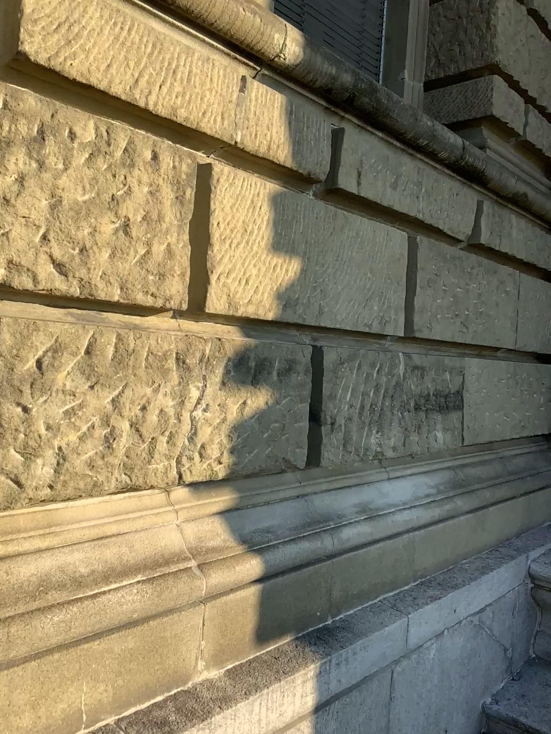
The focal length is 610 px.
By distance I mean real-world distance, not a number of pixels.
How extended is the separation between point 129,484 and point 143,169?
83 centimetres

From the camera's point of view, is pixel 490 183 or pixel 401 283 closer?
pixel 401 283

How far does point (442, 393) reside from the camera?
2.84 meters

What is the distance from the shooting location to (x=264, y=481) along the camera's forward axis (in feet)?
6.89

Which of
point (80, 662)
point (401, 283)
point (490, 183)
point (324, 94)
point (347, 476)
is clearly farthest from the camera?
point (490, 183)

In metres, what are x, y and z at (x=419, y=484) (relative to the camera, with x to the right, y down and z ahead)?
(0.65, 0.56, 2.73)

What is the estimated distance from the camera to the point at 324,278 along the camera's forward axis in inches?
85.8

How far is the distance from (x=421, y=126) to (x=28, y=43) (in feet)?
5.61

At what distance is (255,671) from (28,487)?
846 mm

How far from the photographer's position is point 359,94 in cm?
224

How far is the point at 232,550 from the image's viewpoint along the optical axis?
6.02ft

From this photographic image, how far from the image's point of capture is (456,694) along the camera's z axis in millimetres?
2643

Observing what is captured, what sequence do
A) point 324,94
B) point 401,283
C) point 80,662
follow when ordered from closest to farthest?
point 80,662
point 324,94
point 401,283

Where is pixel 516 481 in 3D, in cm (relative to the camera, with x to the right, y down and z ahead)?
(133, 67, 334)

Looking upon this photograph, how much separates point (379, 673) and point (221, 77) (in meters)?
2.03

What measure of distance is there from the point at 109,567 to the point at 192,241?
939mm

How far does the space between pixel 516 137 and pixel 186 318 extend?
8.68ft

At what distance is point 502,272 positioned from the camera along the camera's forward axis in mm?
3217

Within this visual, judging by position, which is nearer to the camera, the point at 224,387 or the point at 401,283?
the point at 224,387

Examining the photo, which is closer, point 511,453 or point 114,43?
point 114,43

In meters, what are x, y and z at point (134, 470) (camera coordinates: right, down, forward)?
(-0.37, 0.30, 1.63)

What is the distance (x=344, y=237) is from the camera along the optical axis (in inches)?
89.2

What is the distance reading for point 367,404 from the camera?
2.41 metres
